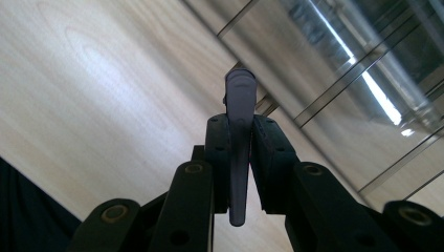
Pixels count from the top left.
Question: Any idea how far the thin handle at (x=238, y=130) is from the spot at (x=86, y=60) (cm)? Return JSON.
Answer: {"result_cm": 18.4}

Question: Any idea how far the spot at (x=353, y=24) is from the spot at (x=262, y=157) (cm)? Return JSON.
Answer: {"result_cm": 19.4}

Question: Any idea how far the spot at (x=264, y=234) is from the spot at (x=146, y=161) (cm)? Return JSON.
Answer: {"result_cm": 14.7}

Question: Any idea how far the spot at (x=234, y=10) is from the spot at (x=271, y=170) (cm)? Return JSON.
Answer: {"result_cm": 17.3}

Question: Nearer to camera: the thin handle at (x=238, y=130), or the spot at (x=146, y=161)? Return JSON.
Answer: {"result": "thin handle at (x=238, y=130)"}

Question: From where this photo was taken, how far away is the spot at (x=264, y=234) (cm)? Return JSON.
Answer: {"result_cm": 24.4}

